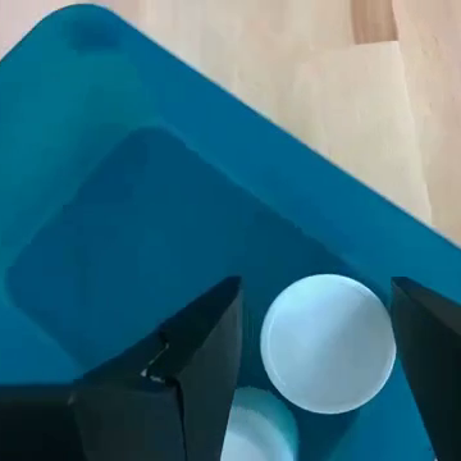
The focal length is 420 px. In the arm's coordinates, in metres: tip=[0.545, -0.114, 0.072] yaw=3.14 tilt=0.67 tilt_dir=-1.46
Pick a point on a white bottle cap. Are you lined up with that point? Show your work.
White bottle cap: pixel (329, 343)
Going straight down, the gripper lands at: (326, 299)
Gap right in the image ≈ 0.001 m
Gap up in the image ≈ -0.012 m
Image right, in the arm's axes = (cos(yaw), sin(yaw)) = (cos(3.14), sin(3.14)) = (-1.000, 0.002)
Image up, in the arm's axes = (-sin(yaw), cos(yaw)) = (-0.002, -1.000)
Move = gap right * image right + gap up * image up = 0.001 * (-1.000, 0.002) + (-0.012) * (-0.002, -1.000) = (-0.001, 0.012) m
Target = tip + move = (0.545, -0.114) + (-0.001, 0.012) = (0.544, -0.102) m
Length of the move = sqrt((-0.001)^2 + 0.012^2) = 0.012 m
Lined up (within 0.02 m)? 0.012 < 0.02, so yes
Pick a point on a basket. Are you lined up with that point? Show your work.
Basket: pixel (71, 192)
Going straight down, the gripper lands at: (326, 299)
Gap right in the image ≈ -0.120 m
Gap up in the image ≈ 0.061 m
Image right, in the arm's axes = (cos(yaw), sin(yaw)) = (cos(3.14), sin(3.14)) = (-1.000, 0.002)
Image up, in the arm's axes = (-sin(yaw), cos(yaw)) = (-0.002, -1.000)
Move = gap right * image right + gap up * image up = -0.120 * (-1.000, 0.002) + 0.061 * (-0.002, -1.000) = (0.120, -0.061) m
Target = tip + move = (0.545, -0.114) + (0.120, -0.061) = (0.665, -0.175) m
Length of the move = sqrt(0.120^2 + (-0.061)^2) = 0.135 m
Lined up (within 0.02 m)? 0.135 >= 0.02, so no
